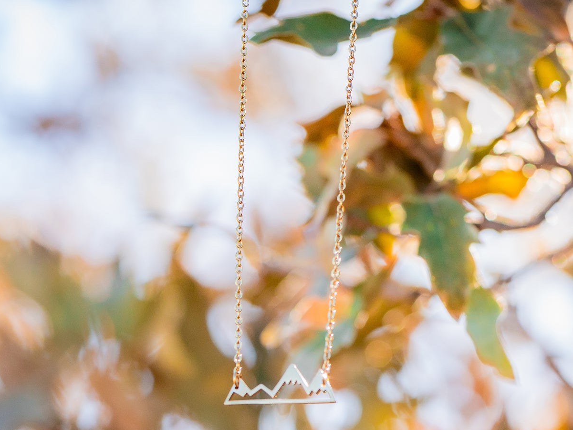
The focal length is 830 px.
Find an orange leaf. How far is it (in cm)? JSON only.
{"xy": [494, 184], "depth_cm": 26.5}
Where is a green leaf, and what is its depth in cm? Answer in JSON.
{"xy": [319, 31], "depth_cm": 24.9}
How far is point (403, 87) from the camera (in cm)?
26.7
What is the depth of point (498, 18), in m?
0.243
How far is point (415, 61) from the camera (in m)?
0.261
